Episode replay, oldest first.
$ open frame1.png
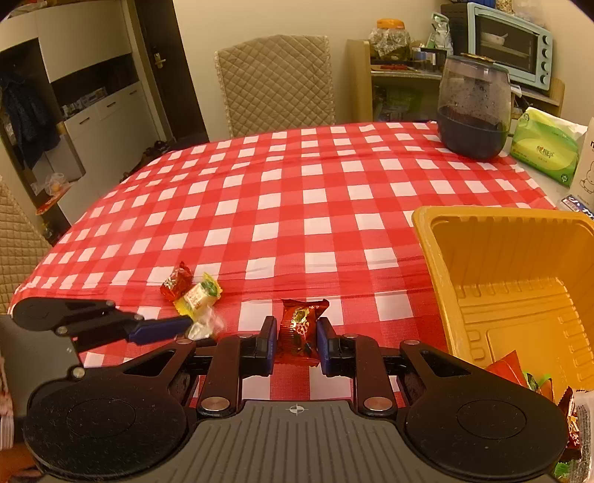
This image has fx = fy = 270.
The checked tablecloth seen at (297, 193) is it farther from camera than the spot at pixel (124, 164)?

no

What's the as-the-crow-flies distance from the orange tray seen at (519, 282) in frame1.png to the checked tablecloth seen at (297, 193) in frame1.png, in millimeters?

That's roughly 269 millimeters.

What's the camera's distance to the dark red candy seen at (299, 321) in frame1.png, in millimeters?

I'd say 138 millimeters.

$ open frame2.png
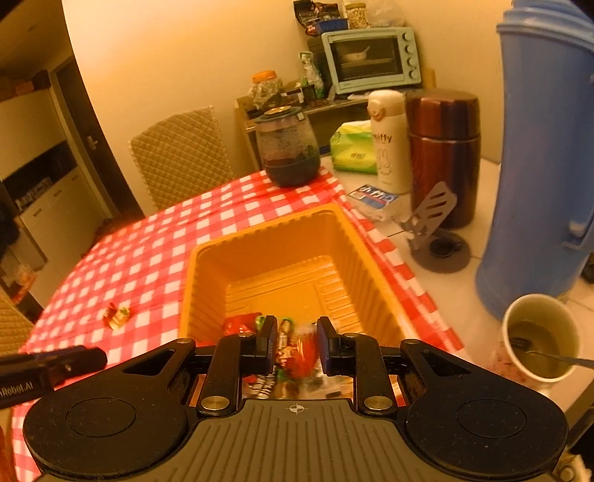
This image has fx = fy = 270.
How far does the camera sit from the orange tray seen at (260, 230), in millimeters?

It's about 373 millimeters away.

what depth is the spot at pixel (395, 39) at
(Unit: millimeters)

It's 900 millimeters away.

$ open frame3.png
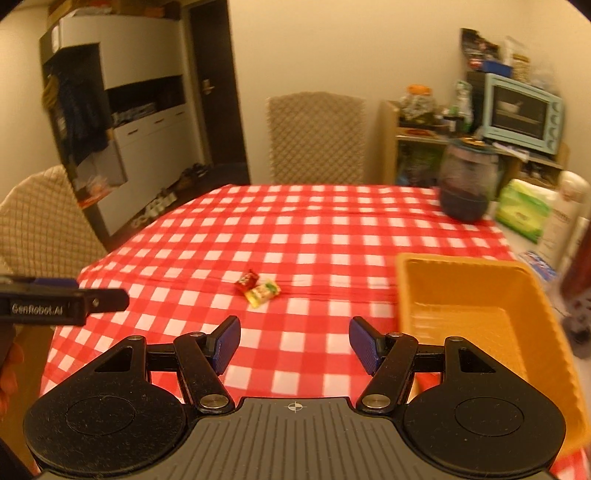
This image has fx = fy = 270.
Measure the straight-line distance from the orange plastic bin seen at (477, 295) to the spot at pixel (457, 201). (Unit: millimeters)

Estimated: 244 millimeters.

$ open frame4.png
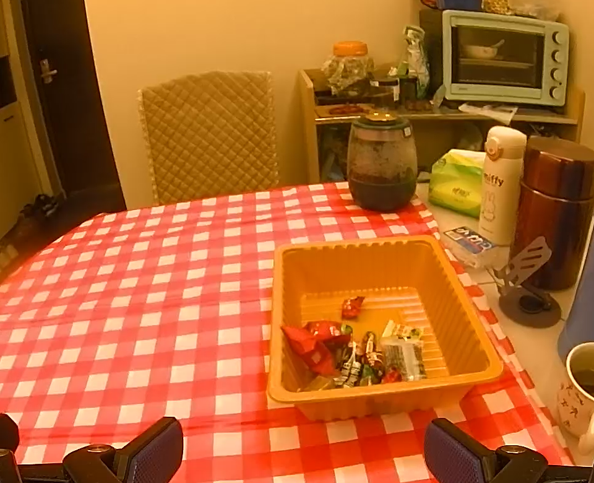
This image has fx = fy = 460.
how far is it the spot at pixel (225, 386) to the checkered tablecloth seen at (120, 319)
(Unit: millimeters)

About 218 millimeters, straight-line.

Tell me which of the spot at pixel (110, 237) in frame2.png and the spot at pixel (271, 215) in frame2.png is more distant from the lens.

The spot at pixel (110, 237) in frame2.png is further.

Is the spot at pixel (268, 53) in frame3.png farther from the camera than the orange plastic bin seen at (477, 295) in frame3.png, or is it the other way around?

It's the spot at pixel (268, 53) in frame3.png.

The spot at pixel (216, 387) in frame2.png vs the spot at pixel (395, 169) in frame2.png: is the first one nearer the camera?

yes

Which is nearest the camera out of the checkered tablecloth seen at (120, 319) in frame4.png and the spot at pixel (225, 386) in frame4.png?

It's the spot at pixel (225, 386) in frame4.png.

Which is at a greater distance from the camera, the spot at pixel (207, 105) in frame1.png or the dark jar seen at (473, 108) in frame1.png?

I think the spot at pixel (207, 105) in frame1.png.

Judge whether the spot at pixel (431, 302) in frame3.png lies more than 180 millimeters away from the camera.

yes

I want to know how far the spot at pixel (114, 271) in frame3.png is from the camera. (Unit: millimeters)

Somewhere near 452 millimeters.

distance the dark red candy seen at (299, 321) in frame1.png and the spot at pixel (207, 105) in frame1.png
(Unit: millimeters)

Looks like 1343 millimeters.

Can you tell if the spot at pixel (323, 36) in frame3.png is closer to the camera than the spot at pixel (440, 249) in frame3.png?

no

